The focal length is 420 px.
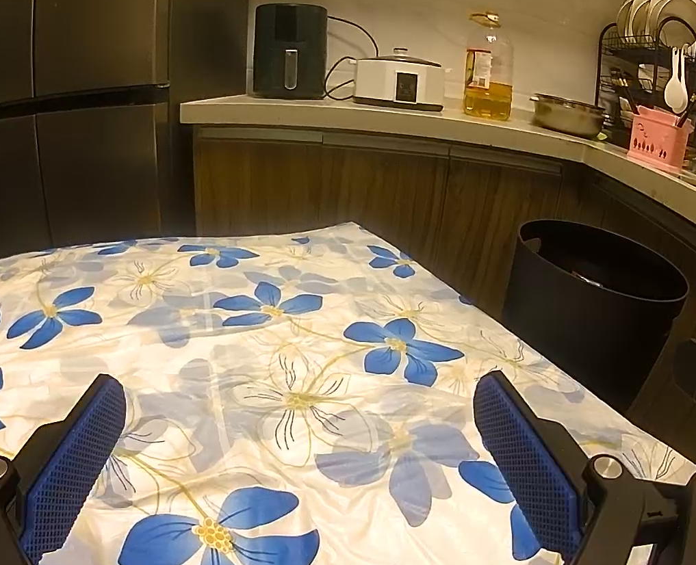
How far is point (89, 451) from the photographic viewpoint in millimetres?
81

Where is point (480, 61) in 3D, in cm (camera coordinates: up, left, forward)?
(65.1, -41.3, 110.1)

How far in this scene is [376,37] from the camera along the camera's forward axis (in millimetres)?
1270

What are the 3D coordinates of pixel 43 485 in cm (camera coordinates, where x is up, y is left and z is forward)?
(-4.0, 5.7, 5.8)

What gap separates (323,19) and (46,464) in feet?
4.41

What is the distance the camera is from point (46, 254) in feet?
1.53

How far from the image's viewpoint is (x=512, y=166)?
0.92 meters

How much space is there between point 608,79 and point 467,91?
64.1 centimetres

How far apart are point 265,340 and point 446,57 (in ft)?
4.34

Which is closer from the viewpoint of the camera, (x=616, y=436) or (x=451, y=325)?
(x=616, y=436)

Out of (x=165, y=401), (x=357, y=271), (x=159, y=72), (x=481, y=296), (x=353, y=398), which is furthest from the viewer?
(x=481, y=296)

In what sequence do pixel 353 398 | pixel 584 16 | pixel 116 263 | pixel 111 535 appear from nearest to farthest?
pixel 111 535 < pixel 353 398 < pixel 116 263 < pixel 584 16

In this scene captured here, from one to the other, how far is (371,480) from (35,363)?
265mm

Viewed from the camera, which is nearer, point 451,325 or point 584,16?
point 451,325

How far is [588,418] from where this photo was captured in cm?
29.2

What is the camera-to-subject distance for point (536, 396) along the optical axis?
12.37 inches

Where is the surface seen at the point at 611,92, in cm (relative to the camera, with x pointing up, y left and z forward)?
(68.1, -100.5, 123.3)

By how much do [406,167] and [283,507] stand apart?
0.84 meters

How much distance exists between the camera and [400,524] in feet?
0.69

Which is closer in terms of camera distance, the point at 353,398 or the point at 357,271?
the point at 353,398

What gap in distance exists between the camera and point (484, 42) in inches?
42.52

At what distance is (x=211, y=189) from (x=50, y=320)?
720 millimetres

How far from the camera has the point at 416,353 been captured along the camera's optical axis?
0.35 meters
